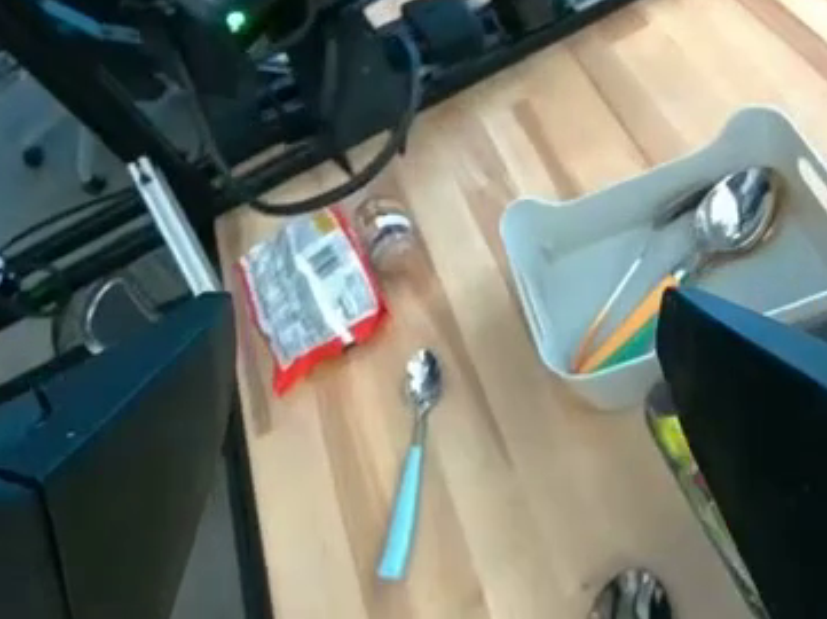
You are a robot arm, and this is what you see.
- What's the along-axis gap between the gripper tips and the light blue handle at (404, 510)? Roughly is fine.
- Something like 29 cm.
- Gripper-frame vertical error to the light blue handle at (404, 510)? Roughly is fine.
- Move 31 cm down.
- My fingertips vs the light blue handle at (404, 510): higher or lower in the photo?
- The fingertips are higher in the photo.
